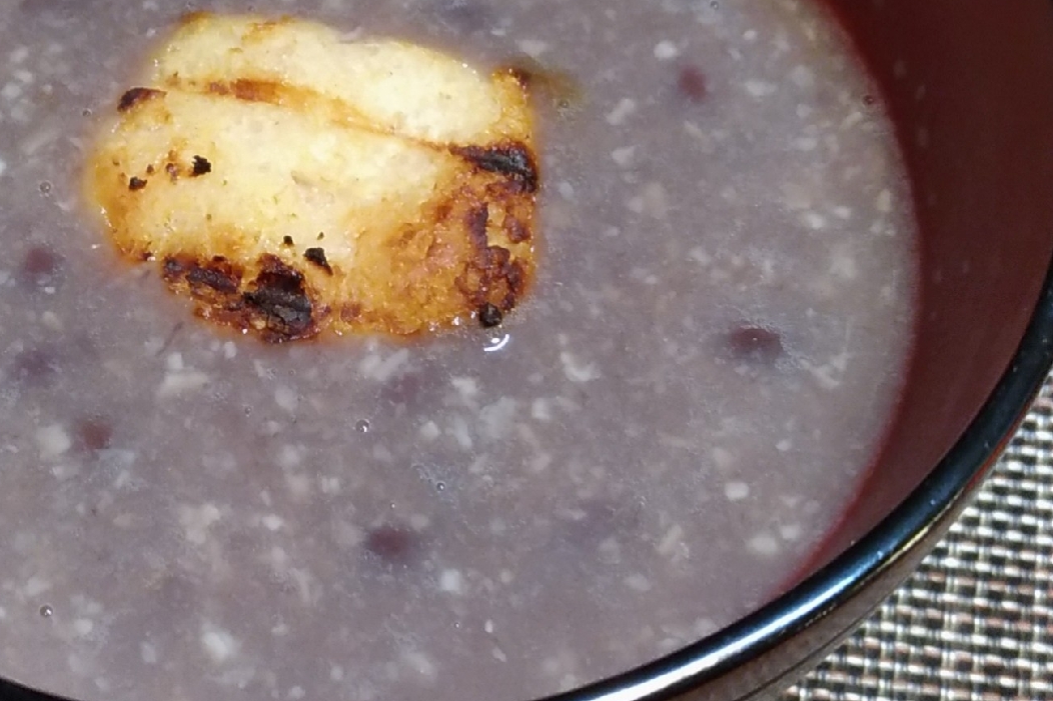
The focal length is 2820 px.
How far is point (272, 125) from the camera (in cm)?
23.4
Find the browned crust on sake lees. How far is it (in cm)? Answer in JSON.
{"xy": [321, 181], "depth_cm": 23.1}
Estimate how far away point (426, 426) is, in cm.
21.8
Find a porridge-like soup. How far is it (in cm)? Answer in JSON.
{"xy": [331, 447], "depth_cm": 21.7}
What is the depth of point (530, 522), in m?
0.21
